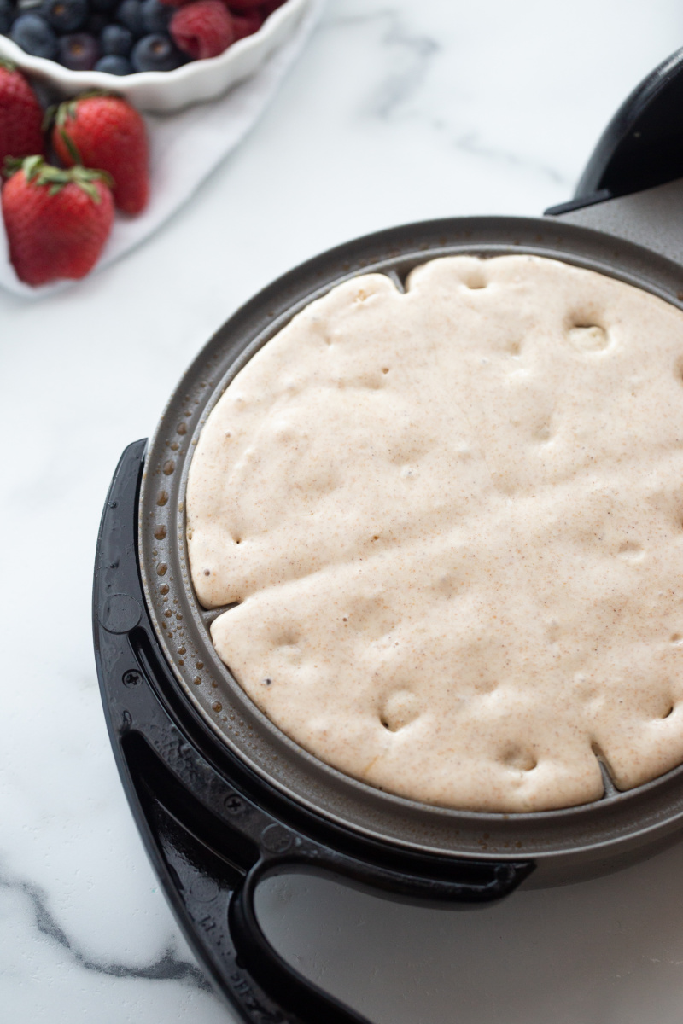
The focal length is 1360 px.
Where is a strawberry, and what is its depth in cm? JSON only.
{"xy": [106, 143], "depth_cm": 42.2}
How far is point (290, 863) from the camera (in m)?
0.315
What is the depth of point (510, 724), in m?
0.326
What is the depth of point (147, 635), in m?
0.333
